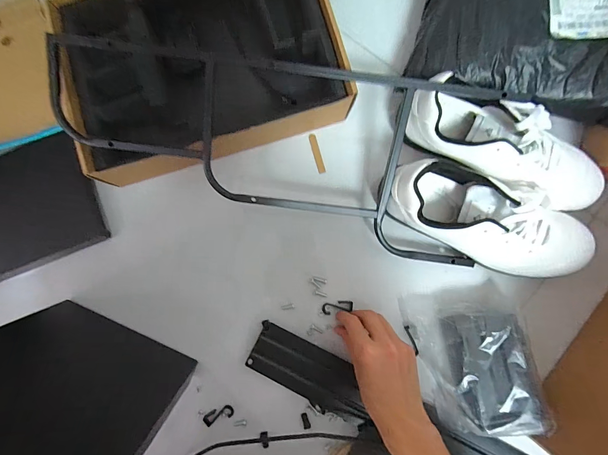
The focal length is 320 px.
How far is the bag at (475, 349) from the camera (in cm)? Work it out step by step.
Edge pixels: (454, 287), (496, 437)
True size across the line of sight ≈ 19.7 cm
Size in pixels = √((496 − 454)² + (437 − 287)²) = 156 px
Distance from the camera = focal length × true size / size in pixels = 320 × 19.7 / 156 = 40.4 cm
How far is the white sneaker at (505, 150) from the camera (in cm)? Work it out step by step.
Edge pixels: (413, 98), (604, 187)
True size across the line of sight ≈ 27.3 cm
Size in pixels = √((604 − 413)² + (187 − 98)²) = 211 px
Distance from the camera = focal length × true size / size in pixels = 320 × 27.3 / 211 = 41.4 cm
